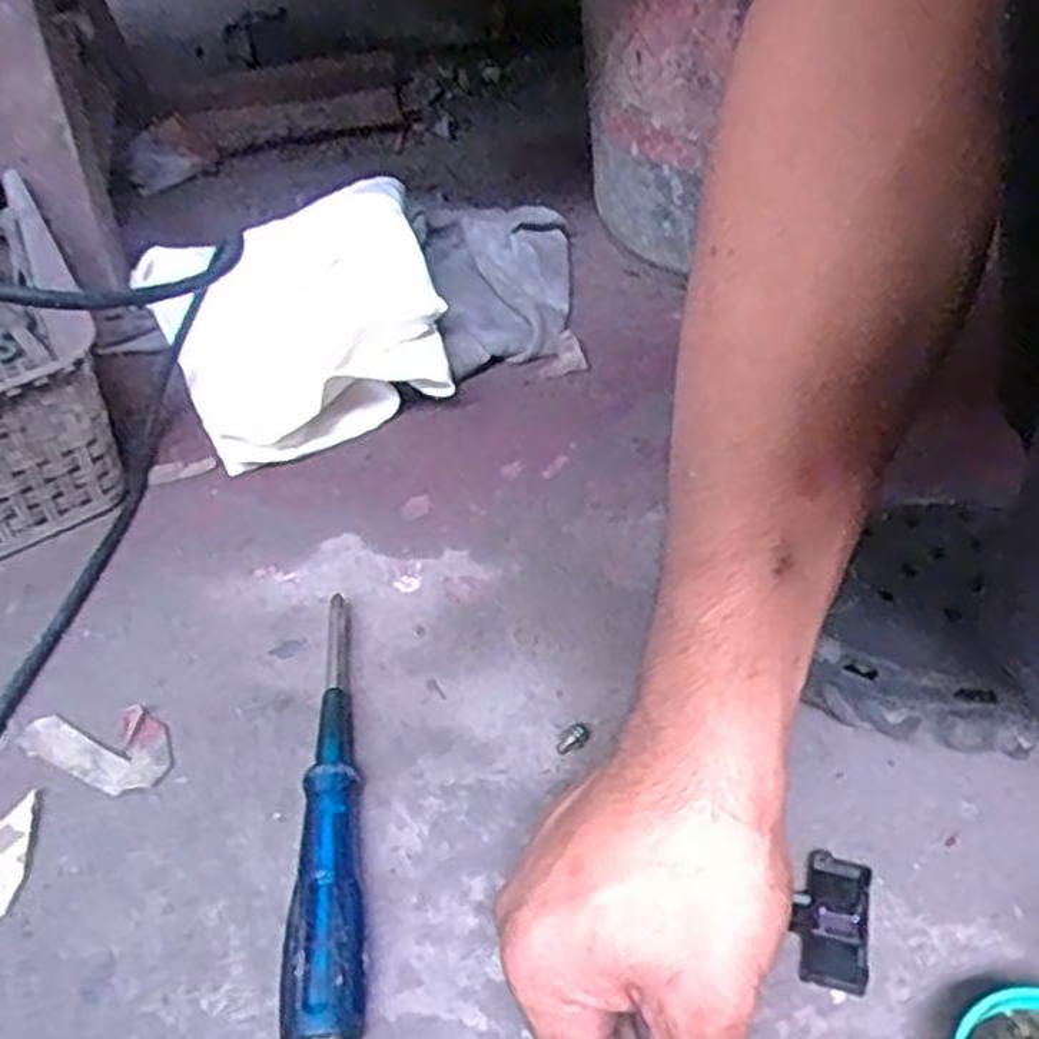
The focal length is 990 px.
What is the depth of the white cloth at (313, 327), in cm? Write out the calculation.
Edges: (181, 368), (433, 281)
True span ≈ 16.1 cm
Span in pixels = sqrt((433 - 181)^2 + (368 - 281)^2) = 267 px
Depth = focal length * true span / span in pixels = 990 * 16.1 / 267 = 59.7 cm
